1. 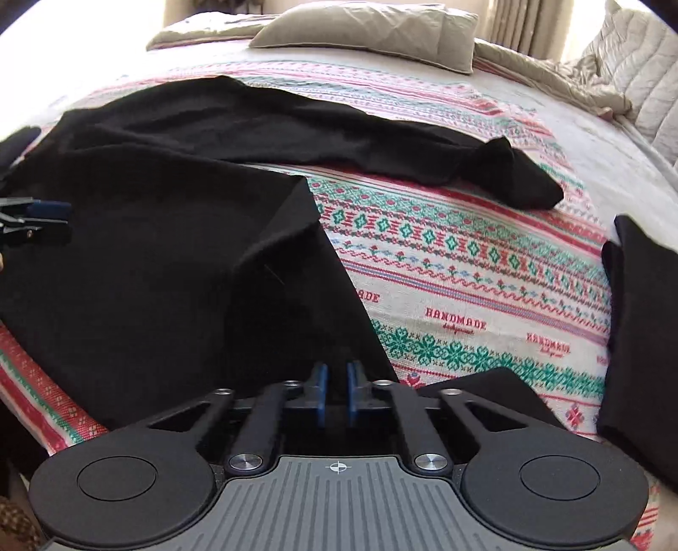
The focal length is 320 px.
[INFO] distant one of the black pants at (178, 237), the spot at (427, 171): the spot at (427, 171)
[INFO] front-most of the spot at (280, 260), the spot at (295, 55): the spot at (280, 260)
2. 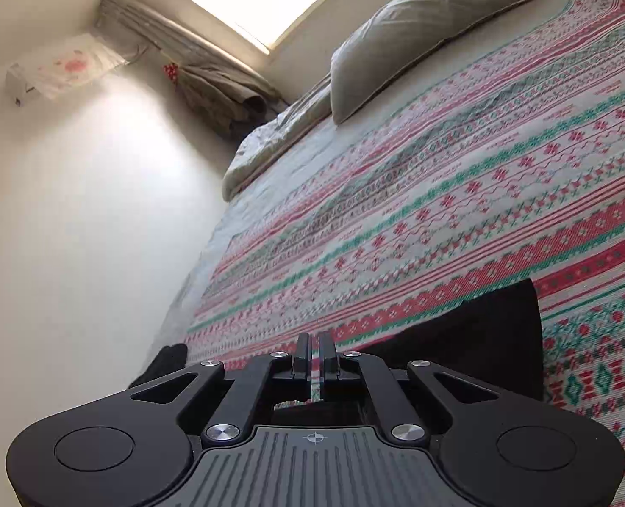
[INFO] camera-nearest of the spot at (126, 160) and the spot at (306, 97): the spot at (306, 97)
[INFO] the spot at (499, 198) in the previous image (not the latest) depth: 0.271 m
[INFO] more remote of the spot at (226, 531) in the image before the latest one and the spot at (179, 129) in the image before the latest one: the spot at (179, 129) in the image before the latest one
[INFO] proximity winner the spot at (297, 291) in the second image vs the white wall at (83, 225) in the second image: the spot at (297, 291) in the second image
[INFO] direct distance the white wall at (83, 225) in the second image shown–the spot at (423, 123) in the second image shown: 1.594 m
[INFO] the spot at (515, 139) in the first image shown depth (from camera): 0.378 m
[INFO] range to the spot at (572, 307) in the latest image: 0.123 m
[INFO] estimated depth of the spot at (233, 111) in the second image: 2.073 m
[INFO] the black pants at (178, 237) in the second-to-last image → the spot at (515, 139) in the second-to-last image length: 0.457 m
